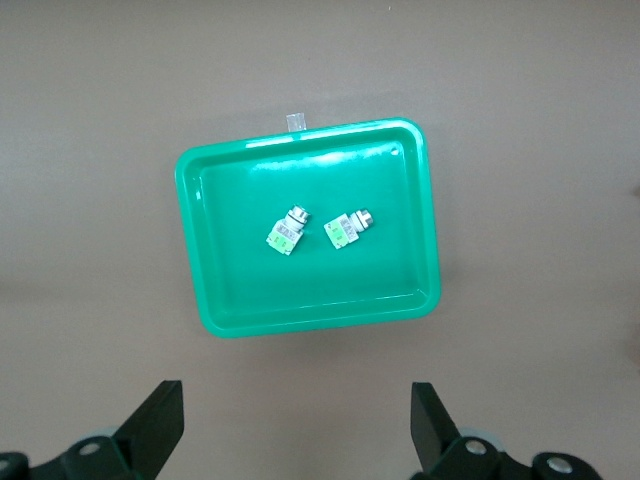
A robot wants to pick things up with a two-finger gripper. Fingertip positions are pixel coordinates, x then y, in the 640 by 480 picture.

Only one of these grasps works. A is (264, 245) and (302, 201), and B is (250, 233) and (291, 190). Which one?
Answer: A

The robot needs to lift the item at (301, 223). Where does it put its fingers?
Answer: [[272, 217], [307, 241]]

